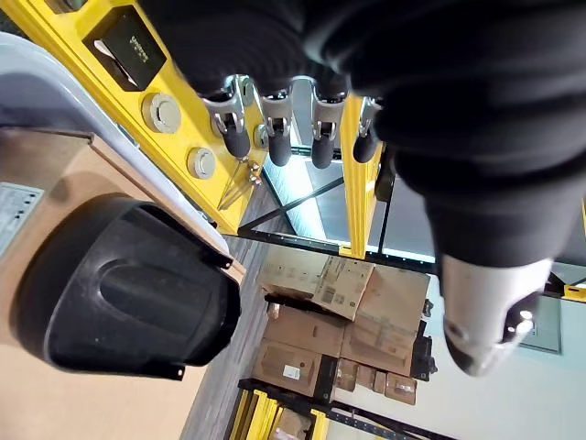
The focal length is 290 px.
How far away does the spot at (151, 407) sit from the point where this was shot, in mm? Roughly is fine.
About 356 mm from the camera.
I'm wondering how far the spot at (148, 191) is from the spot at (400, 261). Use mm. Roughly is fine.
845 mm
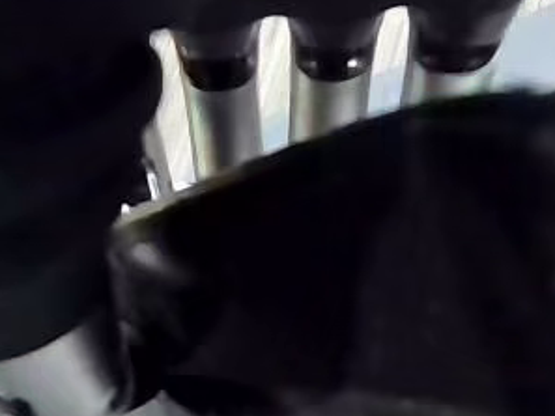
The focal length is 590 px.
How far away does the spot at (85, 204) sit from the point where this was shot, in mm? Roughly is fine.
About 90 mm from the camera.
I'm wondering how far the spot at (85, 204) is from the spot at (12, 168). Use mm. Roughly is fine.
15 mm
